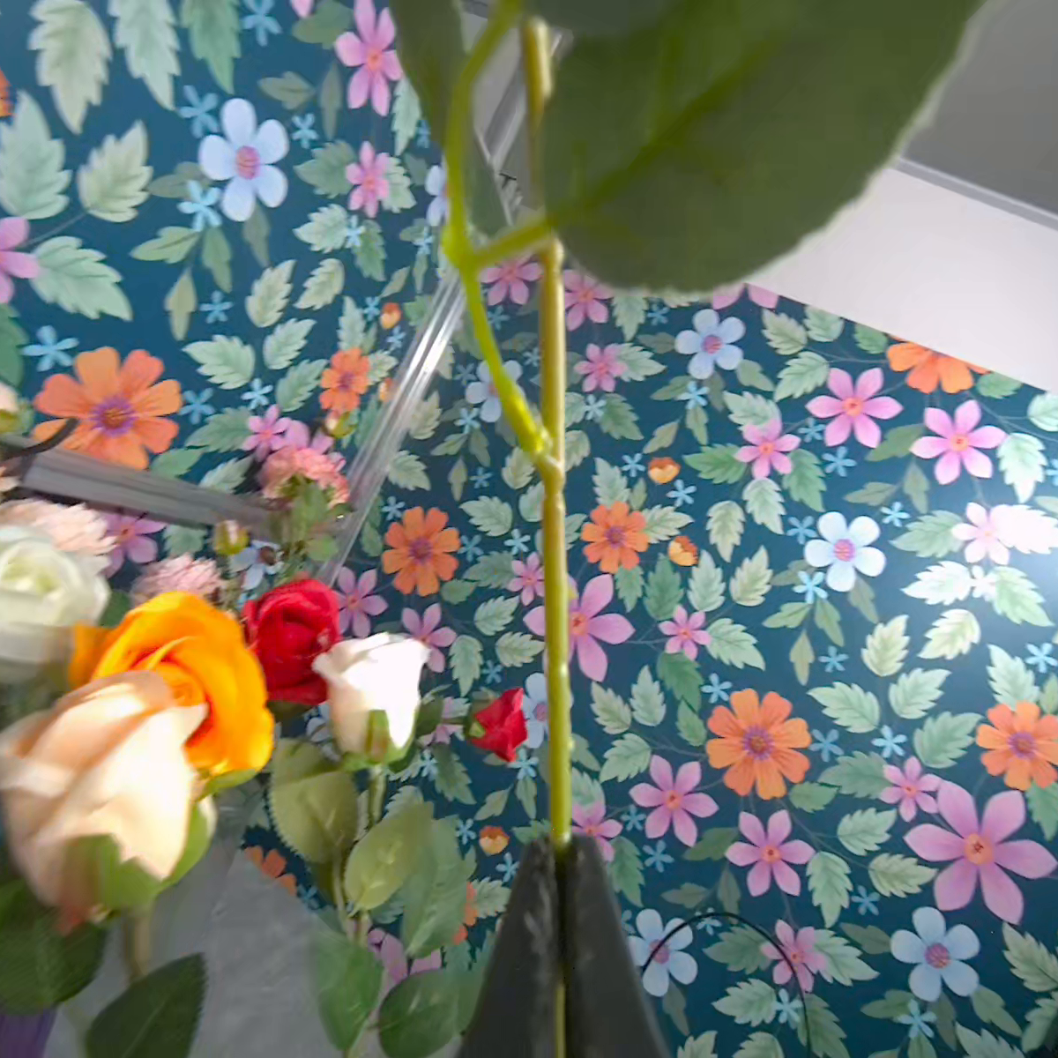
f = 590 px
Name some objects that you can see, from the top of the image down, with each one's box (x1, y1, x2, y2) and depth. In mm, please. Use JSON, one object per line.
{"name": "pink carnation", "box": [260, 448, 349, 503], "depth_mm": 666}
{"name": "red rose", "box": [242, 579, 340, 706], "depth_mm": 291}
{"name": "orange rose", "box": [70, 592, 274, 778], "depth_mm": 230}
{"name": "white rose", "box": [313, 633, 429, 754], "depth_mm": 274}
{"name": "red rose", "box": [468, 689, 527, 763], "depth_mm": 522}

